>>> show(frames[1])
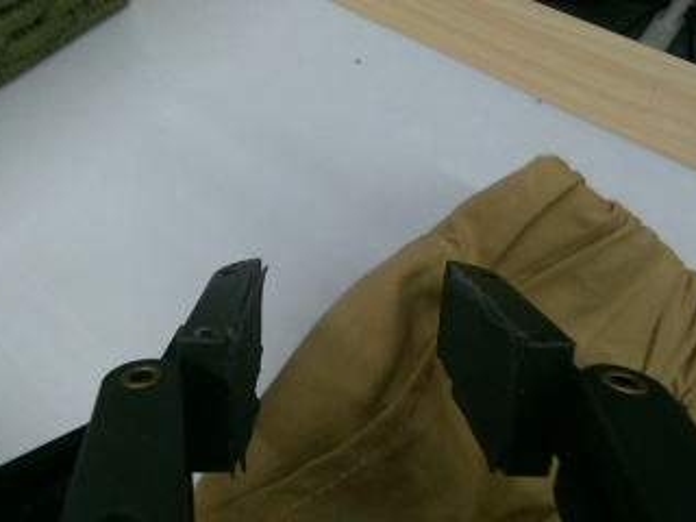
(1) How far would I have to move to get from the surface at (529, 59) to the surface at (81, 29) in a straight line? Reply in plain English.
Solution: They're about 9.2 inches apart.
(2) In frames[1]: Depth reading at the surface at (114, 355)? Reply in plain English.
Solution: Maybe 6.0 inches.
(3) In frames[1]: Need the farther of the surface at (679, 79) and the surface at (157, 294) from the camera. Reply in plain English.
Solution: I think the surface at (679, 79).
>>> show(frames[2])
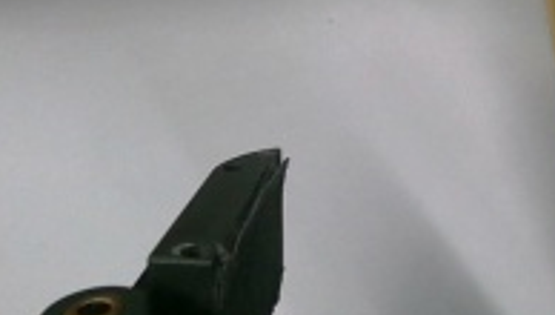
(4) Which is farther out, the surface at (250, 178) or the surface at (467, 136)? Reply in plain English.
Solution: Farther: the surface at (467, 136)
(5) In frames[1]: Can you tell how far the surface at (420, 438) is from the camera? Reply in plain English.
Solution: 5.0 inches from the camera.
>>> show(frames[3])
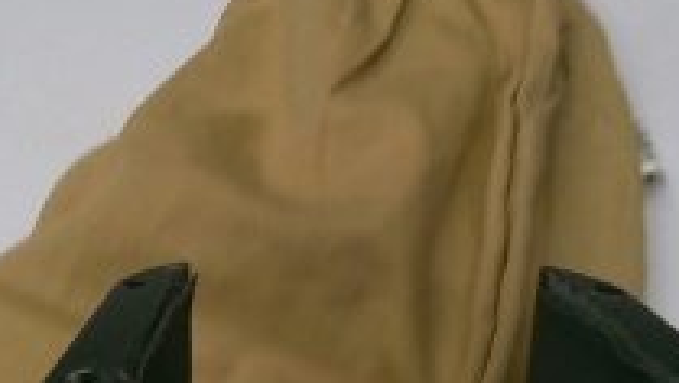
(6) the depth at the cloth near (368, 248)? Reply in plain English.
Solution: Approximately 7.6 inches.
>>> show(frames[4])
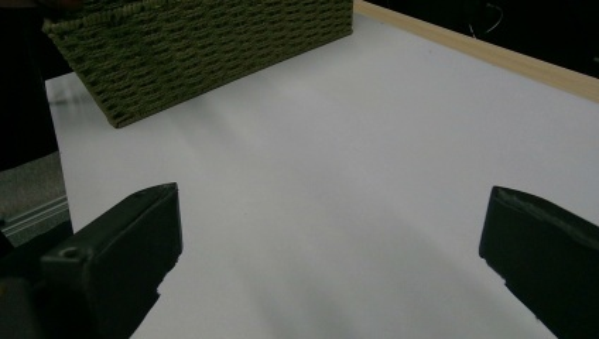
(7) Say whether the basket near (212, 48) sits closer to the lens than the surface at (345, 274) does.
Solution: No
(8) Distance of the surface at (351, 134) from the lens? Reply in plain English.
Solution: The camera is 12.9 inches from the surface at (351, 134).
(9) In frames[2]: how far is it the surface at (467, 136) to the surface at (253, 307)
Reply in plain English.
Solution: About 4.0 inches apart.
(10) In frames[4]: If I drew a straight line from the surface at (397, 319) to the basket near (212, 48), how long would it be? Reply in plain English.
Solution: roughly 13.9 inches
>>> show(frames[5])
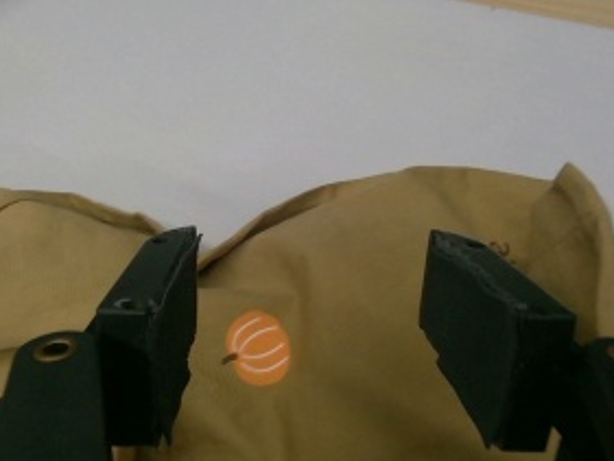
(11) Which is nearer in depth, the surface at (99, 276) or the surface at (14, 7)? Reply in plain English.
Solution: The surface at (99, 276).
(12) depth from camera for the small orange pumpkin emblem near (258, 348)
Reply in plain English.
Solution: 6.8 inches or so.
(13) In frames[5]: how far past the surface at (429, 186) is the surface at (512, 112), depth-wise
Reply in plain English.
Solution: It's 2.1 inches deeper.
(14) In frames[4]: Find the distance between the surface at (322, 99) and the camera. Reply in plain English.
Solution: 14.8 inches, roughly.
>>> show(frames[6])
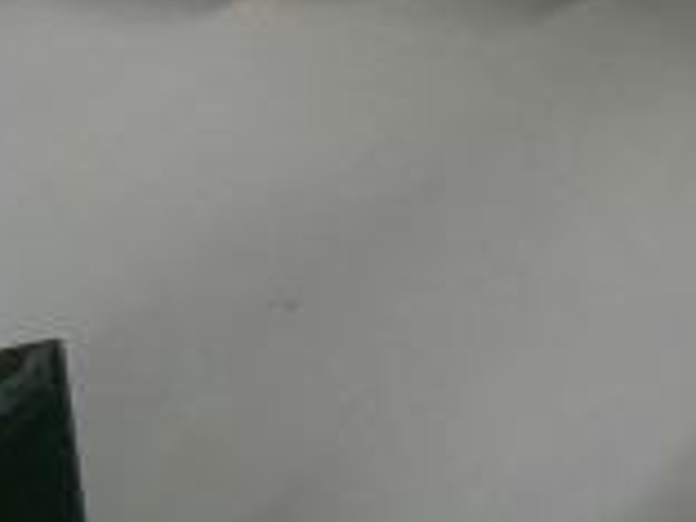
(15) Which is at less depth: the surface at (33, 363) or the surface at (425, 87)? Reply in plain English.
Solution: The surface at (33, 363) is nearer.
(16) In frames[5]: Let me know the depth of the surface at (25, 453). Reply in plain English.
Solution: 1.9 inches.
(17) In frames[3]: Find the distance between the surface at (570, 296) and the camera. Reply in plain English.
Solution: Maybe 3.7 inches.
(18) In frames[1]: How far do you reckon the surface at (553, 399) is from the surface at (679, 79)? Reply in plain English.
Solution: Looks like 10.1 inches.
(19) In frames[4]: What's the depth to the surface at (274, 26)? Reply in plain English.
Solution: I'd estimate 16.2 inches.
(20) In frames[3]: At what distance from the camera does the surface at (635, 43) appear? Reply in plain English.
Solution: Roughly 10.6 inches.
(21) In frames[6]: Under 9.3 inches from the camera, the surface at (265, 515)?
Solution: Yes
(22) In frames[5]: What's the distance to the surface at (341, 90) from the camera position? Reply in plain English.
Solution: Roughly 10.9 inches from the viewpoint.
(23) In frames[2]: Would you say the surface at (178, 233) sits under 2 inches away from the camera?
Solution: No
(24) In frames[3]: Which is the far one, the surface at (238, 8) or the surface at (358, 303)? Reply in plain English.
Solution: The surface at (238, 8) is the farther one.
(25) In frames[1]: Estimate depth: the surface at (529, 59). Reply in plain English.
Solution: About 10.3 inches from the camera.
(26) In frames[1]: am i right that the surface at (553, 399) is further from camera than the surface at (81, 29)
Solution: No
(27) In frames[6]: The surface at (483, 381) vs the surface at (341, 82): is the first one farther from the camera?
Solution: No
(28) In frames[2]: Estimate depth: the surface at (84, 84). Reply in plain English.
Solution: The camera is 8.8 inches from the surface at (84, 84).
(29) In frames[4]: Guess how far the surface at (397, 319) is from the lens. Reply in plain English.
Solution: The camera is 7.8 inches from the surface at (397, 319).
